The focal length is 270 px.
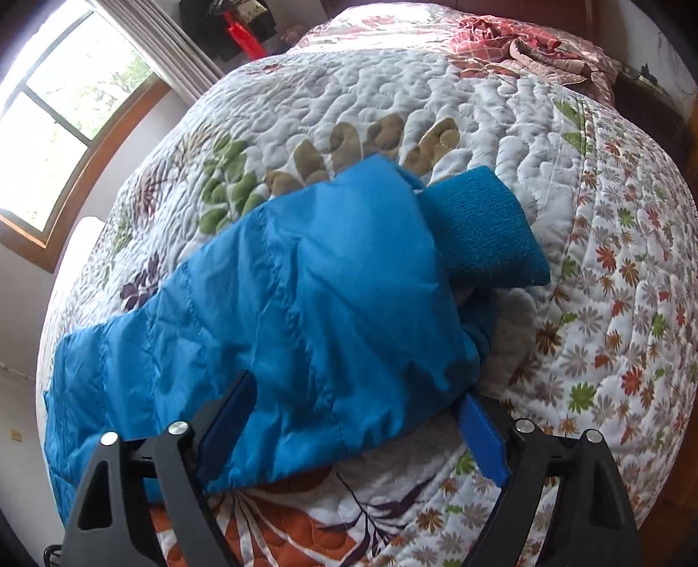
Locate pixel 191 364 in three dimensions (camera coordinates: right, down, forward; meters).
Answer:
(-0.092, 0.046, 0.135)

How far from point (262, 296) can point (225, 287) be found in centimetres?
2.8

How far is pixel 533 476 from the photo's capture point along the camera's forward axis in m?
0.04

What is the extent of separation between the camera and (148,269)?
207 mm

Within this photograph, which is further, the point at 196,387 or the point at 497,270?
the point at 196,387

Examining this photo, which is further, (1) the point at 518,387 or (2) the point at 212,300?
(2) the point at 212,300

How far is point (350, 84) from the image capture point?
0.597ft

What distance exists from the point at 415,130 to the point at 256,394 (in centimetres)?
17.6

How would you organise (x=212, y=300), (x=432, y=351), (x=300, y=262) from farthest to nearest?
(x=212, y=300), (x=300, y=262), (x=432, y=351)

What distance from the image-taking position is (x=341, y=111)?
0.568 feet

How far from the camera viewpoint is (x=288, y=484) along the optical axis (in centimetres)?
11.6

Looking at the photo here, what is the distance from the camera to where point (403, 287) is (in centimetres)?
8.9

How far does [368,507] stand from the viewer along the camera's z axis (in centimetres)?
9.8

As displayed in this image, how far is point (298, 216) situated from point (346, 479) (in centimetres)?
13.1

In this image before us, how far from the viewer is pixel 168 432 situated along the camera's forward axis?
0.198 ft

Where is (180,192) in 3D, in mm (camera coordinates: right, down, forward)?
(-147, -81, 195)

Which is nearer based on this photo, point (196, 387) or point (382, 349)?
point (382, 349)

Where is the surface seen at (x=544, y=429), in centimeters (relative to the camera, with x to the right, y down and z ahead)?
(8.1, 5.9, 7.8)

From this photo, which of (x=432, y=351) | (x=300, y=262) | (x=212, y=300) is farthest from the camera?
(x=212, y=300)

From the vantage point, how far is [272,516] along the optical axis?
4.41 inches

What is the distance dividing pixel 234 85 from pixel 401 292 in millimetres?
389

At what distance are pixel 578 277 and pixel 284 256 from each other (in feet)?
0.45

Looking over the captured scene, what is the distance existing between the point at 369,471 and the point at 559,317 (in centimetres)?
11.0
